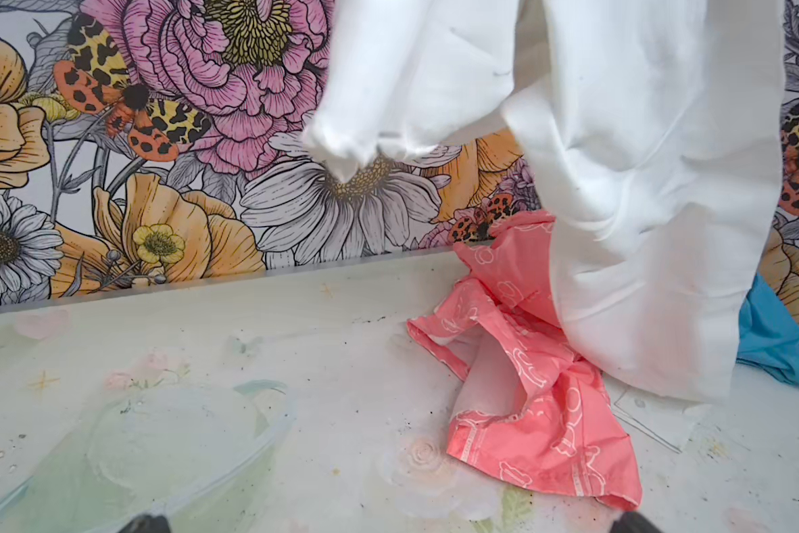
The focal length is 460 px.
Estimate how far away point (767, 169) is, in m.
0.338
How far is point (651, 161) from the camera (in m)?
0.325
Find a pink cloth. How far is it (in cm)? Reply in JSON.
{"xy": [529, 411], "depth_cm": 44.8}
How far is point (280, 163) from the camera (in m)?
0.611
